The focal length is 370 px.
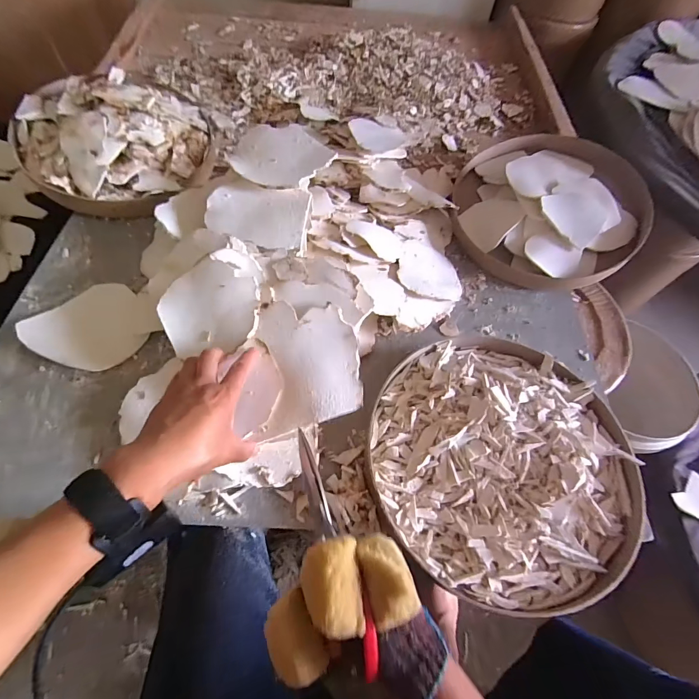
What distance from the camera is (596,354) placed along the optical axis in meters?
0.556

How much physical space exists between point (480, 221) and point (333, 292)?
337mm

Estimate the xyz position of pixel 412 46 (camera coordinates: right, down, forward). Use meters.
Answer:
(0.143, -0.683, 0.837)

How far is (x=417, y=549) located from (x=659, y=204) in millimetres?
849

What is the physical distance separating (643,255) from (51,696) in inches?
67.45

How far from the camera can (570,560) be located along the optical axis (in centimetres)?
37.5

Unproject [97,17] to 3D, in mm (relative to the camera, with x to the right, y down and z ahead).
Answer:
(-712, -936, 1047)

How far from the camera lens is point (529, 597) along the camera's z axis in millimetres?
364

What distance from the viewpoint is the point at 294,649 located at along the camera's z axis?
27.7 centimetres

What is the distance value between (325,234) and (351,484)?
0.343 meters

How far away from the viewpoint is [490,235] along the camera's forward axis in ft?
1.992

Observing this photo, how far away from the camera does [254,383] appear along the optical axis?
0.411m

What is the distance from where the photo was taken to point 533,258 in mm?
574

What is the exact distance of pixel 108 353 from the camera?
1.570 feet

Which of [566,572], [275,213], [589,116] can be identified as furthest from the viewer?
[589,116]

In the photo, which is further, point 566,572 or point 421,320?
point 421,320

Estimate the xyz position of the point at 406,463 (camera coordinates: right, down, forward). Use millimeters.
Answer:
(65, 130, 422)

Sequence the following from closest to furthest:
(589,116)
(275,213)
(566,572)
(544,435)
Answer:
(566,572), (544,435), (275,213), (589,116)

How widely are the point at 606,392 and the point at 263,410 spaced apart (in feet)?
1.540

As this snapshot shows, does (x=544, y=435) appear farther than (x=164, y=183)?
No

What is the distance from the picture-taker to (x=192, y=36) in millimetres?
884

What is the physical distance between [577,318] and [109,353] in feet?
2.207
